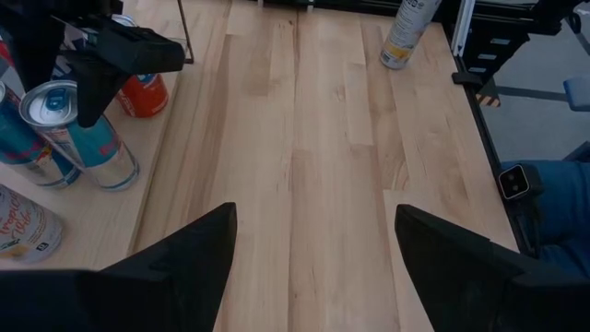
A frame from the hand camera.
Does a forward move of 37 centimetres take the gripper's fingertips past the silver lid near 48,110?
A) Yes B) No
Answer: A) Yes
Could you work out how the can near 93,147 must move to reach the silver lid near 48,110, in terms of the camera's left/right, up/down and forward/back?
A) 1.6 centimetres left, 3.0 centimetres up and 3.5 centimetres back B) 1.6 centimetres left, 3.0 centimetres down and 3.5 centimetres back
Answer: A) 1.6 centimetres left, 3.0 centimetres up and 3.5 centimetres back
